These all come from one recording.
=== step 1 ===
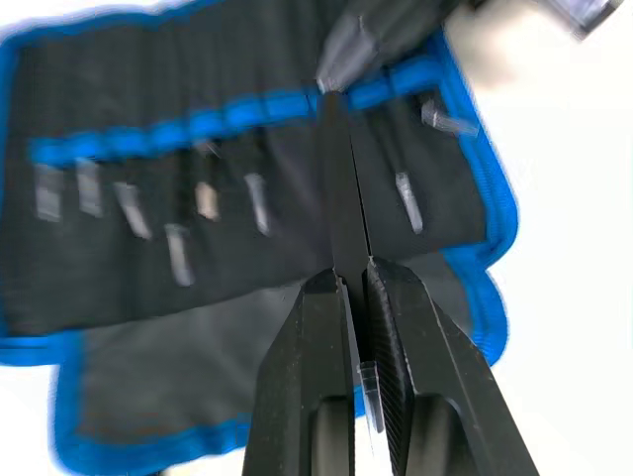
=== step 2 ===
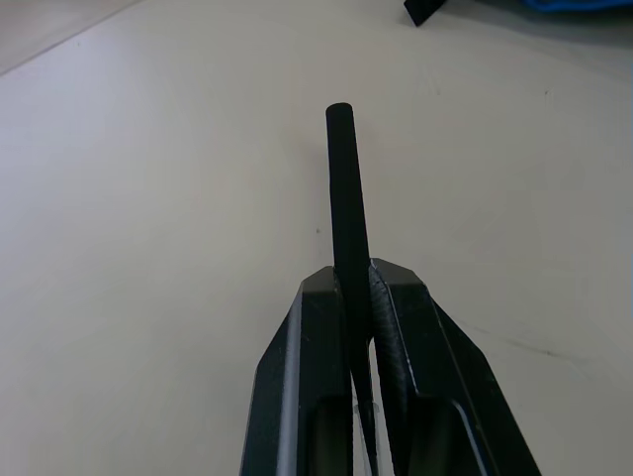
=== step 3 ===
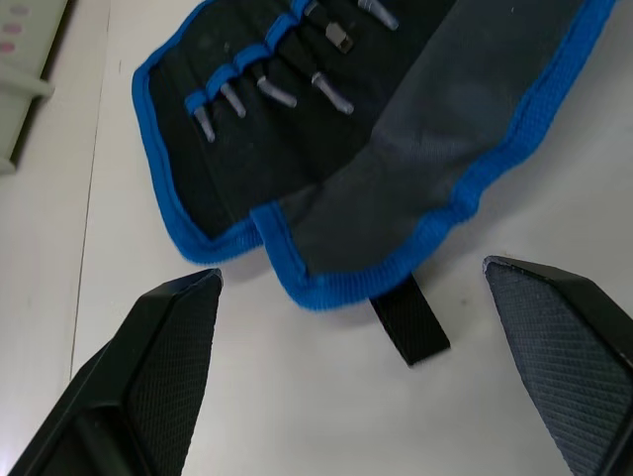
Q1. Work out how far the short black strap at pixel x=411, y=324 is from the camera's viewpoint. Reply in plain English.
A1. It's about 11.8 centimeters away.

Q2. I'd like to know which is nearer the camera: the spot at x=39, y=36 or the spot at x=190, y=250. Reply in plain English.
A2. Going with the spot at x=190, y=250.

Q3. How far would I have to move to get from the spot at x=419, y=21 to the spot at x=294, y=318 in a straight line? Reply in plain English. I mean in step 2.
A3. Around 19.5 centimeters.

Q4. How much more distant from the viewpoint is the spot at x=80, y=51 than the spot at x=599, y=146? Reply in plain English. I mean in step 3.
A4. Approximately 23.0 centimeters.

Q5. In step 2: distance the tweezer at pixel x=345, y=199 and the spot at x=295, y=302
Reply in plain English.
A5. Just about 4.1 centimeters.

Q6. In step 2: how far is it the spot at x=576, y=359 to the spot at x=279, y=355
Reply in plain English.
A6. Around 9.9 centimeters.

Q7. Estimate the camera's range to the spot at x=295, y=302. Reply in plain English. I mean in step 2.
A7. 7.6 centimeters, roughly.

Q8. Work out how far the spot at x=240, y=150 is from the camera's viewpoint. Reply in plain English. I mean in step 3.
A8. Its depth is about 17.1 centimeters.

